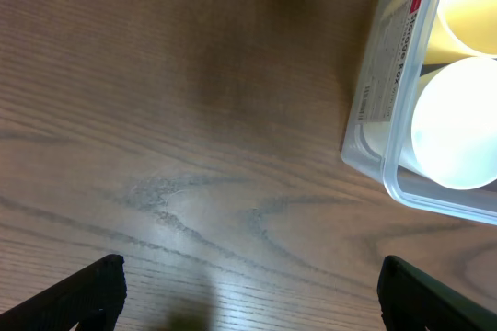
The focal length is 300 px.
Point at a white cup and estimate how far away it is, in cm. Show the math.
Location: (468, 136)
Edge pixels: (453, 187), (486, 58)
Span in pixels = √((486 - 453)² + (187 - 58)²) = 133 px
Physical span ≈ 7.6 cm
Distance from the camera = focal length · physical span / span in pixels = 300 · 7.6 / 133 = 17.1 cm
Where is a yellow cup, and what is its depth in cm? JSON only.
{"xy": [483, 28], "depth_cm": 19.1}
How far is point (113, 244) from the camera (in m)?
0.255
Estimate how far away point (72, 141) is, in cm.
23.9
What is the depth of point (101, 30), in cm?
22.9
